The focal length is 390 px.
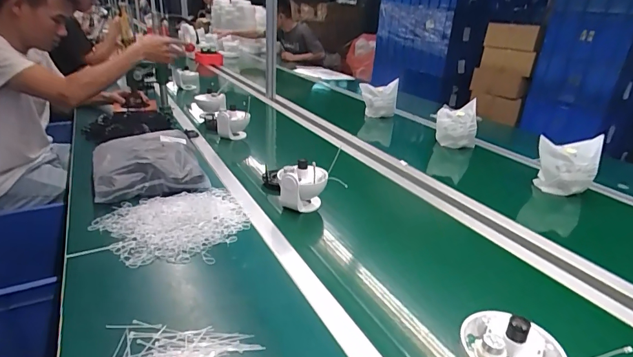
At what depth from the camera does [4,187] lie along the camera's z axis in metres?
1.28

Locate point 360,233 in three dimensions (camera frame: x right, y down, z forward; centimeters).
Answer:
(10.5, 13.0, 92.4)

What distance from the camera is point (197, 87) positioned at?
204.5 cm

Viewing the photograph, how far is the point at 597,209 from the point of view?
104.8 centimetres

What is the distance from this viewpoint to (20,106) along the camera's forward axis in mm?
1119

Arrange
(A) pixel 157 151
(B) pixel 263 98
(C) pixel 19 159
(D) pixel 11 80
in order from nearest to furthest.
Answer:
(A) pixel 157 151 < (D) pixel 11 80 < (C) pixel 19 159 < (B) pixel 263 98

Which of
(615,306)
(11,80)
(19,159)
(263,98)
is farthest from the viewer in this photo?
(263,98)

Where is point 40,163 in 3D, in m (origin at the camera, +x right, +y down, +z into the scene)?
(-0.945, -0.052, 1.329)

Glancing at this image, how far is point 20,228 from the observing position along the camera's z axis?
122.1 centimetres

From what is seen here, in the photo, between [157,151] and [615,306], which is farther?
[157,151]

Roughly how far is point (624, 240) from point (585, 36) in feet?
5.62

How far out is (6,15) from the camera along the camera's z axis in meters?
1.07

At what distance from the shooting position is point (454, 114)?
4.497 feet

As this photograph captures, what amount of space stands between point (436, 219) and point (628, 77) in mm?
2206

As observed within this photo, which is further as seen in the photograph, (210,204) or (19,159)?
(19,159)

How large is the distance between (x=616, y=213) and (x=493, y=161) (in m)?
0.44

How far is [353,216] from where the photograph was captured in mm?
926

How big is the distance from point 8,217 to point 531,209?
1.59m

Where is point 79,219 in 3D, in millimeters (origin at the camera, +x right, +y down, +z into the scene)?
(-512, 89, 839)

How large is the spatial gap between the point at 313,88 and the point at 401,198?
1984 millimetres

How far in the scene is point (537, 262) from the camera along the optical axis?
31.12 inches

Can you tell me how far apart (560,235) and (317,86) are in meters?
1.94

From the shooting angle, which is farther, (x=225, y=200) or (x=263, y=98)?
(x=263, y=98)
